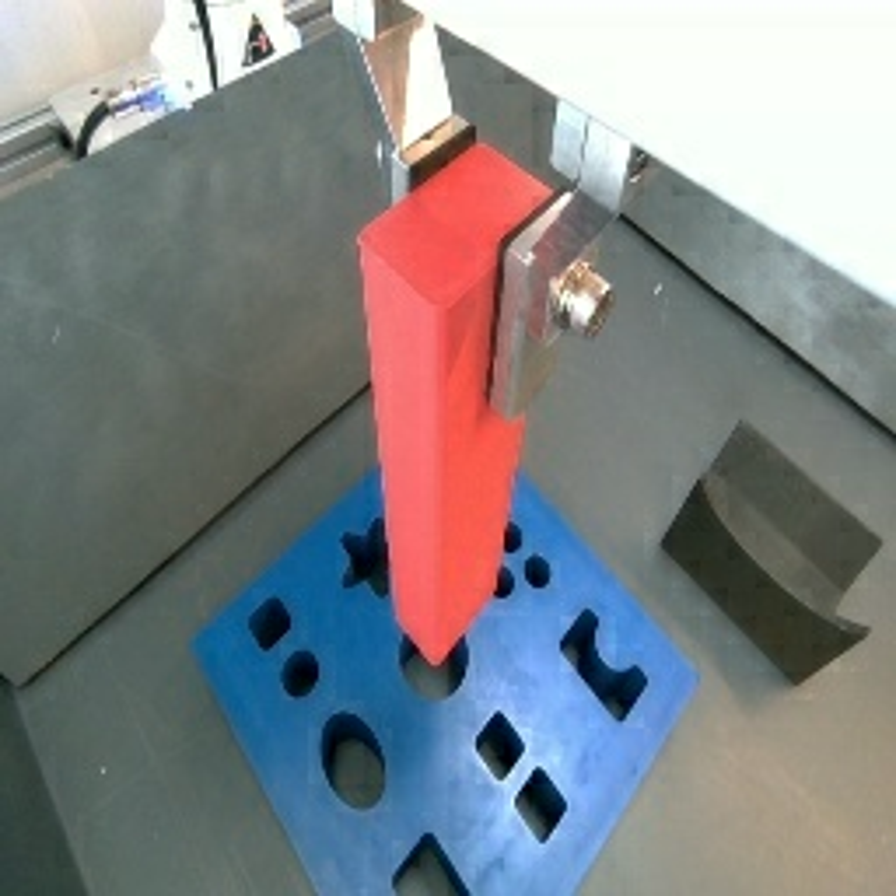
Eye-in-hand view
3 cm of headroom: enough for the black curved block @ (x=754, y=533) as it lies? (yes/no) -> no
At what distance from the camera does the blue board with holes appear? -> roughly 35.1 cm
